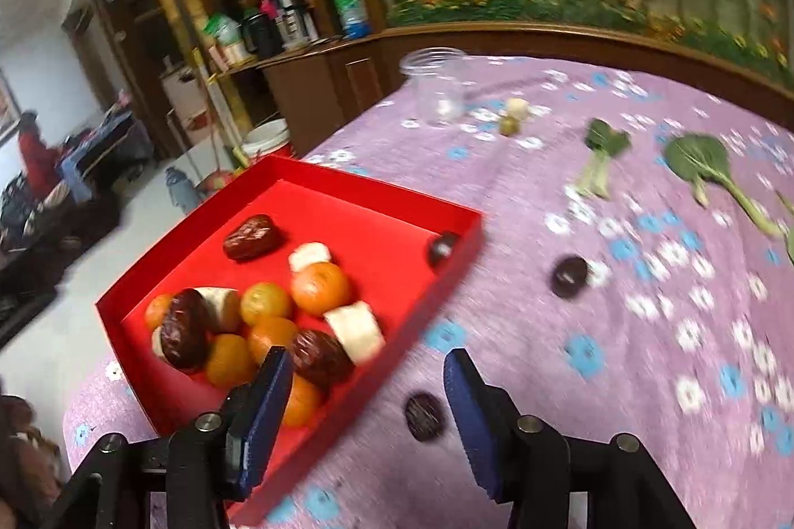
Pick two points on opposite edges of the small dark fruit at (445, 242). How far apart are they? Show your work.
Real span ~ 2.6 cm
Opposite edges: (427, 260), (455, 233)
Span in the image = sqrt((455 - 427)**2 + (260 - 233)**2) = 39 px
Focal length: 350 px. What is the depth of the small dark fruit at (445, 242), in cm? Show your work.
Distance from the camera = focal length * real span / span in the image = 350 * 2.6 / 39 = 23.3 cm
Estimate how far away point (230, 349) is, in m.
0.19
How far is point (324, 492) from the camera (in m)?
0.15
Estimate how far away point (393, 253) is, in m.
0.26
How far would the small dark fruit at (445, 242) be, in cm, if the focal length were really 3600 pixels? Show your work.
Distance from the camera = focal length * real span / span in the image = 3600 * 2.6 / 39 = 240.0 cm
